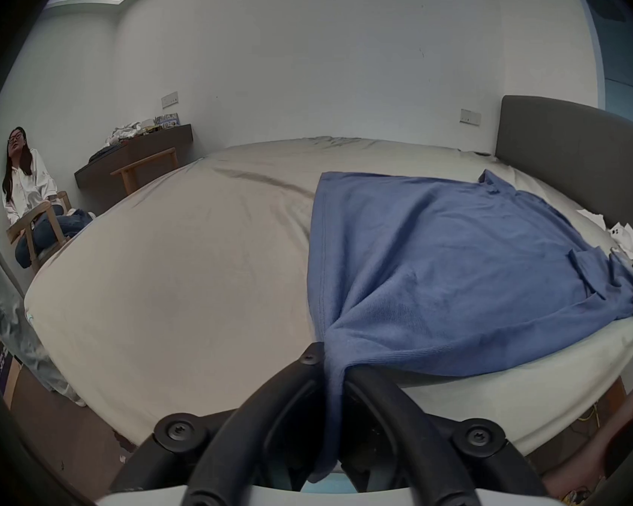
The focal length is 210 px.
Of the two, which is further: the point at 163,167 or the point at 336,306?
the point at 163,167

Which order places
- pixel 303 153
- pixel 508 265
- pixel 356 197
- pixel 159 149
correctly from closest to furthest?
1. pixel 508 265
2. pixel 356 197
3. pixel 303 153
4. pixel 159 149

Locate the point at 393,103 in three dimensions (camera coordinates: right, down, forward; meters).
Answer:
(0.473, -0.954, 1.077)

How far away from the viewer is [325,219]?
0.300 metres

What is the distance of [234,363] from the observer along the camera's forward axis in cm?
15.0

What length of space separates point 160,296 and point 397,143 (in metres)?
1.365

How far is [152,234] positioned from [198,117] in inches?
55.72

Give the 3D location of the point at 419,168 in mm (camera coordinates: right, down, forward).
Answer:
(330, -274, 604)

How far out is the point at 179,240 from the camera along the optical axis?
31.0 cm

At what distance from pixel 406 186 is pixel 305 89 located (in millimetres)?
1148

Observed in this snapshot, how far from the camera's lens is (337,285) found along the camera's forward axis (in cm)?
20.0

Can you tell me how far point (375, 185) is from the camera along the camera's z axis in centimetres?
41.6

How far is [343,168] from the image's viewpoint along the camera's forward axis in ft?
1.956

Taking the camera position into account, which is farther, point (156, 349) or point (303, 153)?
point (303, 153)

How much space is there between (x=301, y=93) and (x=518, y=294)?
145.7cm

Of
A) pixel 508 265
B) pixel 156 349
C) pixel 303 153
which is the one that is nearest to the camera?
pixel 156 349

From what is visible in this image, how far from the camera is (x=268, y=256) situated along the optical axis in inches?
10.27

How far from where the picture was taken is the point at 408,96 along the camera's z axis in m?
1.033

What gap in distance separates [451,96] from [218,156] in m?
1.509

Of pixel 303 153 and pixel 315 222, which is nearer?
pixel 315 222

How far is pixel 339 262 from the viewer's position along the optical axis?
224 mm

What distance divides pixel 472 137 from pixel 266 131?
4.759ft

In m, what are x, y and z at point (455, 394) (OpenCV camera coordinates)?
(0.101, 0.107, 0.112)
